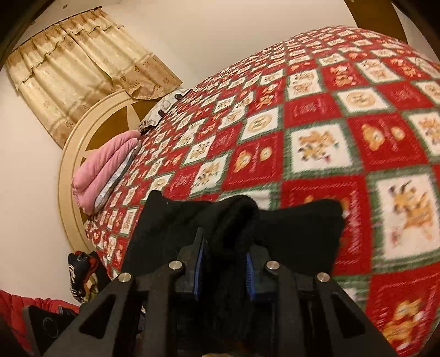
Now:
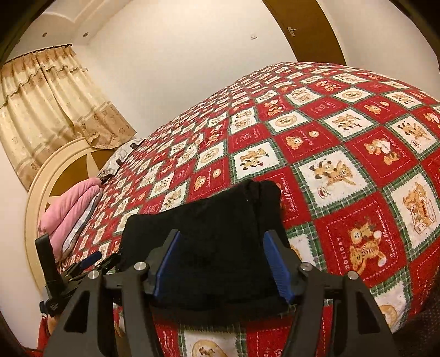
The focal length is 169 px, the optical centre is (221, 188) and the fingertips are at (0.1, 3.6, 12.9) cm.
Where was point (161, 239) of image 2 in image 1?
[189, 233]
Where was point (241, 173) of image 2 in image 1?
[298, 165]
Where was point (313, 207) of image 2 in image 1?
[377, 256]
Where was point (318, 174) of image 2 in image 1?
[397, 205]
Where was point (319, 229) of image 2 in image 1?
[373, 290]
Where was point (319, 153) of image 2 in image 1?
[404, 169]
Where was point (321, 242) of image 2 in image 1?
[367, 307]
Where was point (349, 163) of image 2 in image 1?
[432, 202]
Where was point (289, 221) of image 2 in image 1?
[343, 266]
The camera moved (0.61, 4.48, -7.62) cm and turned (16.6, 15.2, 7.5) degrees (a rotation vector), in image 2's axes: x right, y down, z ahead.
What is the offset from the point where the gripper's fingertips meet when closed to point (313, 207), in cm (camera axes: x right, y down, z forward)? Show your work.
Same point in image 1: (377, 256)
Lens distortion: too large to triangulate
Estimated depth ≈ 17.5 cm
Right of the camera ≈ 10.7 cm
Down from the camera ≈ 2.2 cm
Offset = (right, down, depth) − fingertips = (10.7, 2.2, 17.5) − (0.1, 3.6, 12.9) = (10.6, -1.4, 4.6) cm
Between the fingers? no
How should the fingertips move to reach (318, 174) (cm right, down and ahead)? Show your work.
Same point in image 1: (397, 205)
Lens distortion: large, but it has little effect on this depth
Without the rotation = (397, 205) rotated by (-16.6, -15.2, -7.5) degrees = (331, 231)
Disparity in y = 231 − 174 = 57 px
Pixels from centre = 231 − 188 = 43 px
Depth = (focal length × move down − pixels from centre × move ahead) / disparity = (169 × 4.48 − 43 × (-7.62)) / 57 = (757.12 − (-327.66)) / 57 = 1084.78 / 57 = 19.0 cm
Right of the camera ≈ 12.3 cm
Down from the camera ≈ -1.8 cm
Offset = (right, down, depth) − fingertips = (12.3, -1.8, 19.0) − (0.1, 3.6, 12.9) = (12.2, -5.4, 6.1) cm
Between the fingers? no
